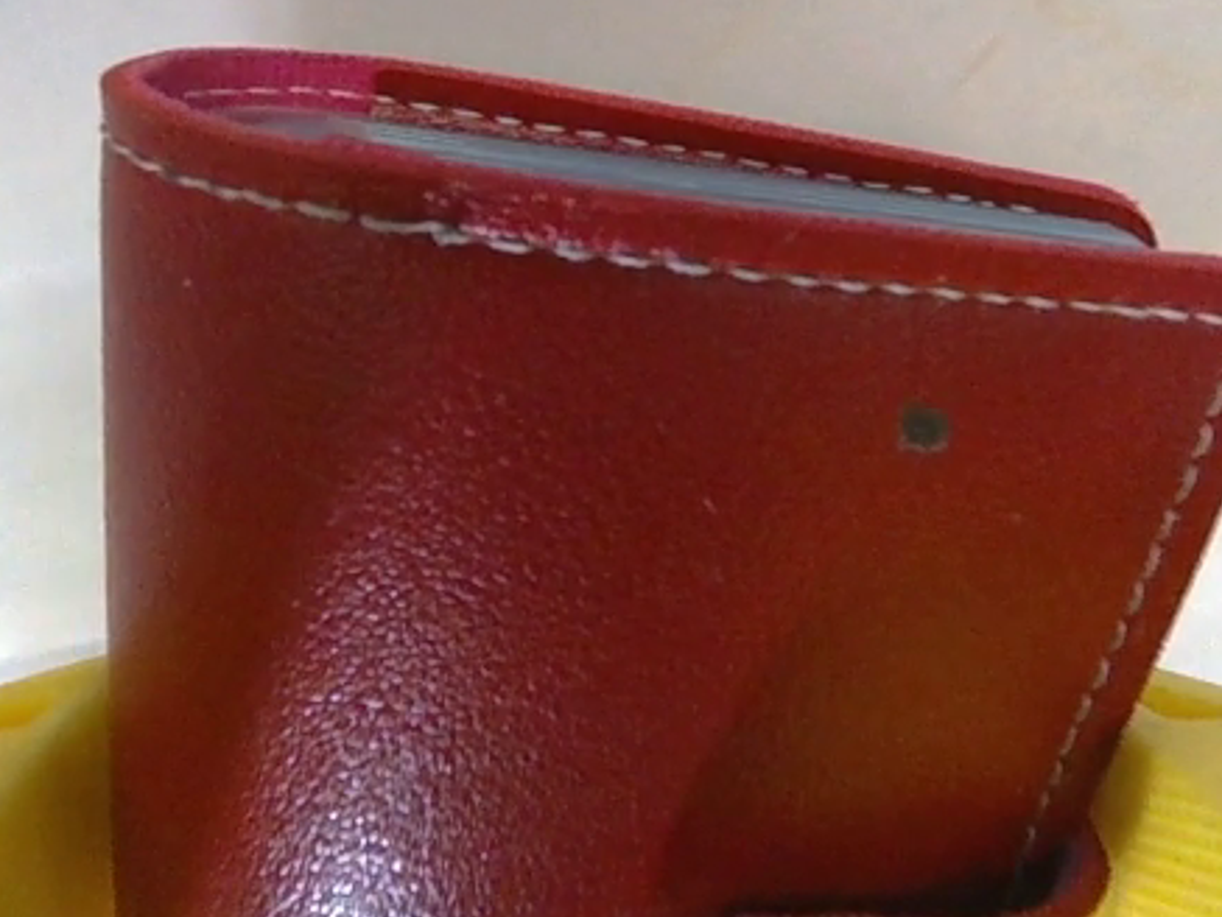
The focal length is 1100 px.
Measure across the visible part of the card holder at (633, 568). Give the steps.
True size ~ 6.8 cm
Edge pixels: (110, 510), (1217, 510)
Apparent size = 1217 - 110 = 1107 px
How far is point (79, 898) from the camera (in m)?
0.078
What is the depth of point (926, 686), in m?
0.065
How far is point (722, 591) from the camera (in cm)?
6.1
